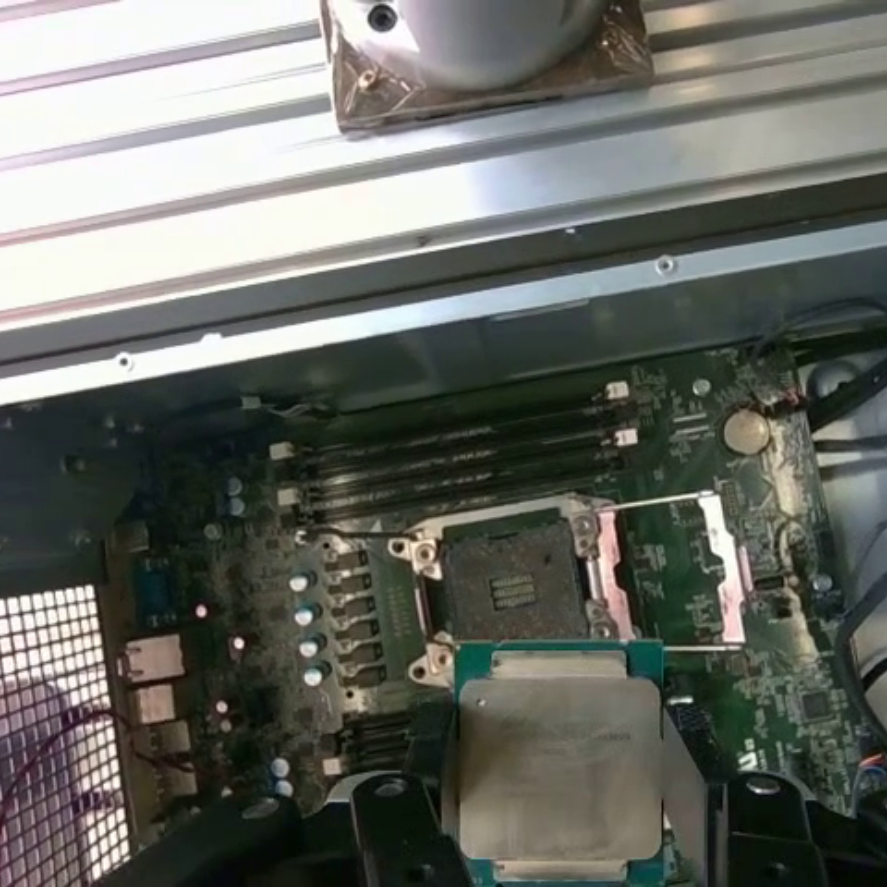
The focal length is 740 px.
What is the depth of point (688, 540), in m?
0.325
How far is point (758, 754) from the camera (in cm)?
31.7
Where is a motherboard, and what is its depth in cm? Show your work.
Position in the image: (311, 558)
Edge pixels: (132, 623), (835, 576)
Size in the image = sqrt((835 - 132)^2 + (623 - 576)^2) = 705 px
True size: about 30.5 cm
Depth = focal length * true size / size in the image = 740 * 30.5 / 705 = 32.0 cm
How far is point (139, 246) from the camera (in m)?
0.359
